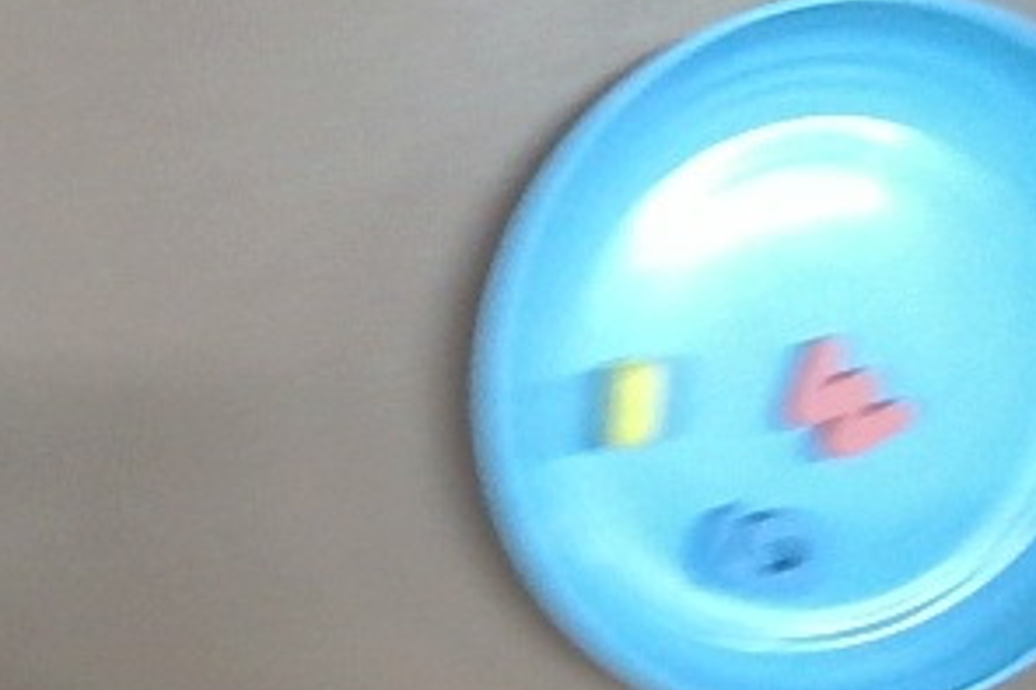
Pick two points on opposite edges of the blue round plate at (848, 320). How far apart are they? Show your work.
Real size ≈ 19.7 cm
Edges: (687, 42), (1004, 678)
Apparent size = √((1004 - 687)² + (678 - 42)²) = 711 px
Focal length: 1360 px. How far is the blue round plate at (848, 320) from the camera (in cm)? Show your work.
Depth = focal length × real size / apparent size = 1360 × 19.7 / 711 = 37.7 cm
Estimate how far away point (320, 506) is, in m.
0.384
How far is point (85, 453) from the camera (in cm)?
37.8
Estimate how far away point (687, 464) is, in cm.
37.9
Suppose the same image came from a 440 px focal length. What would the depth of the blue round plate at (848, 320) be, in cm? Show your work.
Depth = focal length × real size / apparent size = 440 × 19.7 / 711 = 12.2 cm
